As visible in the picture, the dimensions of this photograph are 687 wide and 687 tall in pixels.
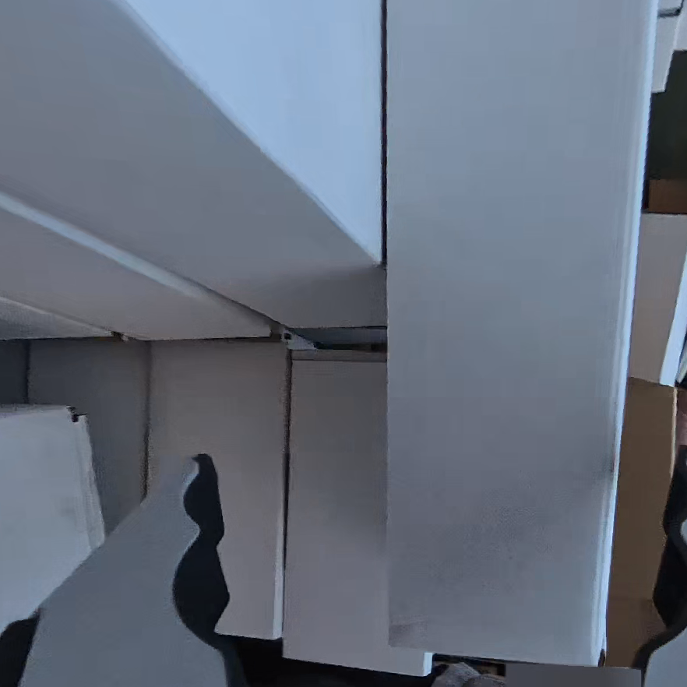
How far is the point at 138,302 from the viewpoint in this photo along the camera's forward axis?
18.2cm

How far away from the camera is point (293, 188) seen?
0.11m

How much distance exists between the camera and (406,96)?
0.14 meters

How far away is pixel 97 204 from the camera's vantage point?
4.87 inches

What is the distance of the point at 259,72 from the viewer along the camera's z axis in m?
0.10

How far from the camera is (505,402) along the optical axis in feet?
0.44

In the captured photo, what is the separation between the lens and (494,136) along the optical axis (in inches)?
5.39
